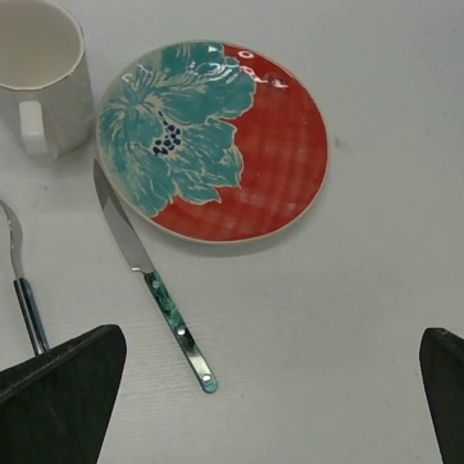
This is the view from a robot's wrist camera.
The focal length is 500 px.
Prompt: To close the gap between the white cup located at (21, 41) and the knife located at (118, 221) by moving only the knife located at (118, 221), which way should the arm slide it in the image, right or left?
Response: left

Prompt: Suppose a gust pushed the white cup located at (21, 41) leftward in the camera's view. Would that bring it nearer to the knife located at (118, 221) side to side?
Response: no

